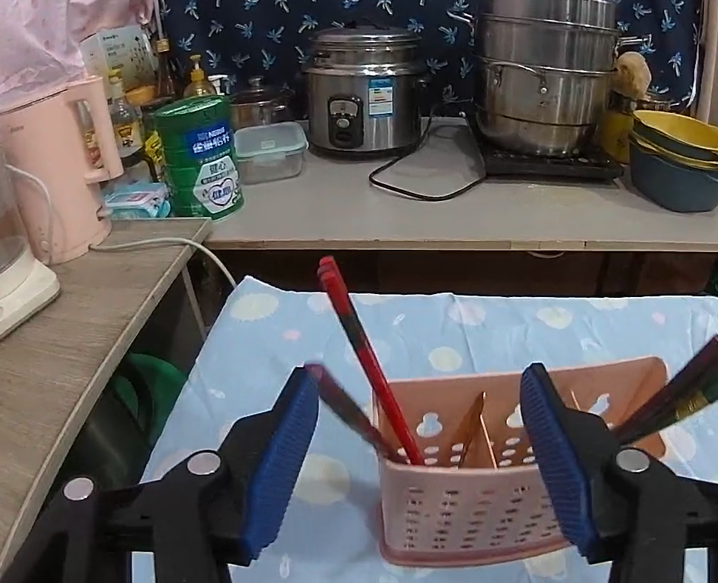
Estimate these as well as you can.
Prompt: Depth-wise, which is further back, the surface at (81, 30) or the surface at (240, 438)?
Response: It would be the surface at (81, 30).

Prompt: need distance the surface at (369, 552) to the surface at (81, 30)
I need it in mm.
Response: Best guess: 1116 mm.

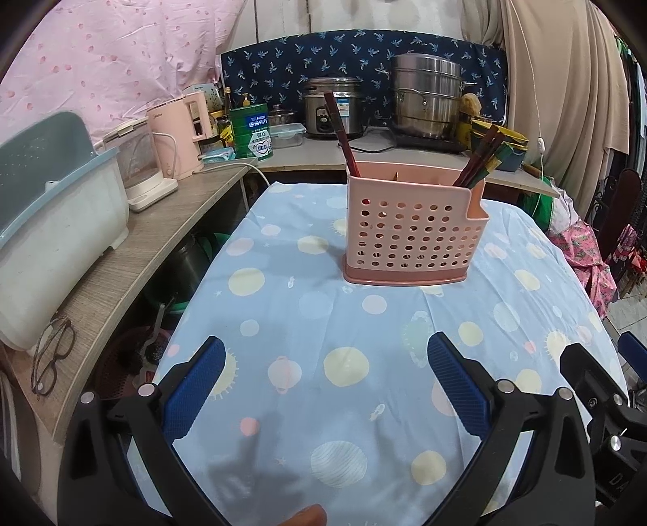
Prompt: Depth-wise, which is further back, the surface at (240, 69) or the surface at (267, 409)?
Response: It would be the surface at (240, 69).

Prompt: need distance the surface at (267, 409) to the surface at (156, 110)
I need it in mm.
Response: Best guess: 729 mm.

